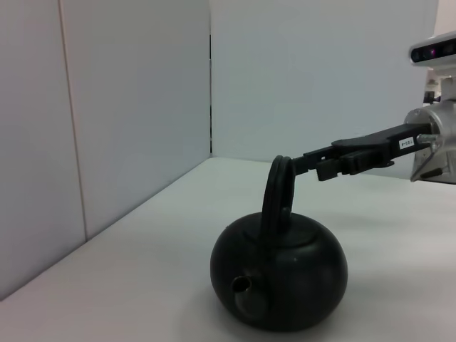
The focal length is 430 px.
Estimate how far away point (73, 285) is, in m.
0.495
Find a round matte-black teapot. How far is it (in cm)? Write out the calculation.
Pixel: (279, 263)
Opposite edges: (214, 287), (322, 225)
Size in the image = √((322 - 214)² + (287 - 225)²) = 125 px
Real size ≈ 12.4 cm
Depth = focal length · real size / size in the image = 430 · 12.4 / 125 = 42.7 cm
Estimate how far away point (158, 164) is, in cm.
74.3
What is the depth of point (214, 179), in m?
0.814
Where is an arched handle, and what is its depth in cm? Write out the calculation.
Pixel: (278, 201)
Opposite edges: (272, 240), (283, 157)
Size in the image = √((283 - 272)² + (240 - 157)²) = 84 px
Real size ≈ 8.0 cm
Depth = focal length · real size / size in the image = 430 · 8.0 / 84 = 41.0 cm
